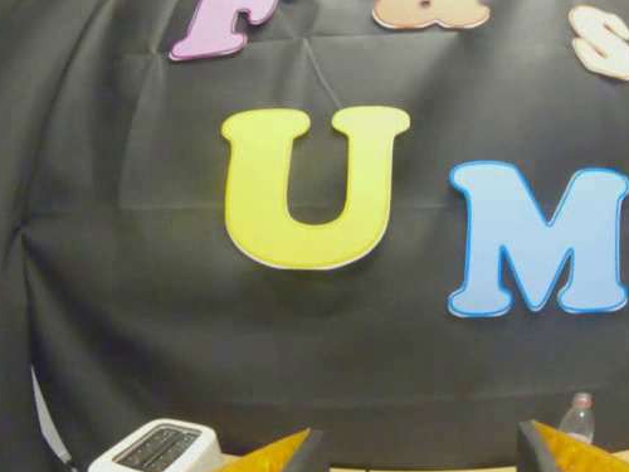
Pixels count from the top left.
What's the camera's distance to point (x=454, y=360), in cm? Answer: approx. 67 centimeters
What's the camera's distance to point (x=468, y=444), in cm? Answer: approx. 65 centimeters
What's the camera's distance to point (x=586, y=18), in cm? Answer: approx. 69 centimeters
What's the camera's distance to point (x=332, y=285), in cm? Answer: approx. 72 centimeters
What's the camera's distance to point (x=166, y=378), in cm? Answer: approx. 77 centimeters
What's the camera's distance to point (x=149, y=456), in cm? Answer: approx. 48 centimeters
